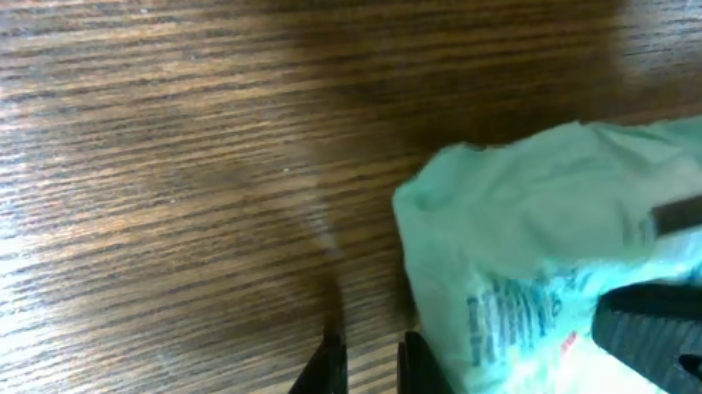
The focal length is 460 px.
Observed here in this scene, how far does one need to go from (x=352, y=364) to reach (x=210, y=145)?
0.06 m

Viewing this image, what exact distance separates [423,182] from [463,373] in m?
0.03

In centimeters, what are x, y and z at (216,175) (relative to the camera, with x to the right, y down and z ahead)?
(-2.0, -0.3, 6.9)

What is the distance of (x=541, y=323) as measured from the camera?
78mm

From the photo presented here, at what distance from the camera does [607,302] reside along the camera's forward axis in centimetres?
8.2

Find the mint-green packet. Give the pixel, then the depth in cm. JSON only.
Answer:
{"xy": [586, 223], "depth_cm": 6.7}

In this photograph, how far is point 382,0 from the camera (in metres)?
0.07

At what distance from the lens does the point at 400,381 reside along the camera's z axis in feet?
0.26

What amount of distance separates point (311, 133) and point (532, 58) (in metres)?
0.04

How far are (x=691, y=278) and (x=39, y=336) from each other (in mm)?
107

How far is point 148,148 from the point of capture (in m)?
0.06

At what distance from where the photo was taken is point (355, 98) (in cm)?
7.1

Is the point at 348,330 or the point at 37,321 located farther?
the point at 348,330

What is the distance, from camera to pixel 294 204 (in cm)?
7.6

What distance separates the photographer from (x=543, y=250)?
0.07 metres

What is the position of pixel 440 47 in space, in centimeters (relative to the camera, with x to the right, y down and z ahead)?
(1.4, -2.3, 7.1)
